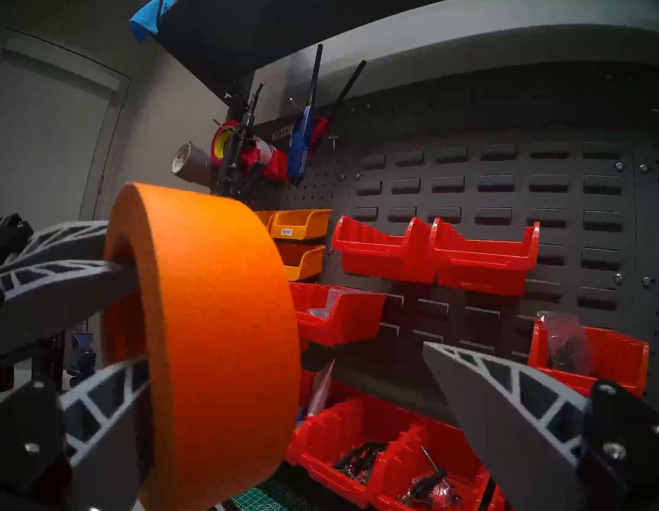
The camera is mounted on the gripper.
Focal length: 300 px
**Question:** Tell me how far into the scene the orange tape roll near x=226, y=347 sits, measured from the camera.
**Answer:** roughly 7 centimetres

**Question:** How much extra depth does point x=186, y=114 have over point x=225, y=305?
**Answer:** roughly 128 centimetres

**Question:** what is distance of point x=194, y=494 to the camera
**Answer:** roughly 7 centimetres

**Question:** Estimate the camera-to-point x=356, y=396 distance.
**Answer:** roughly 46 centimetres

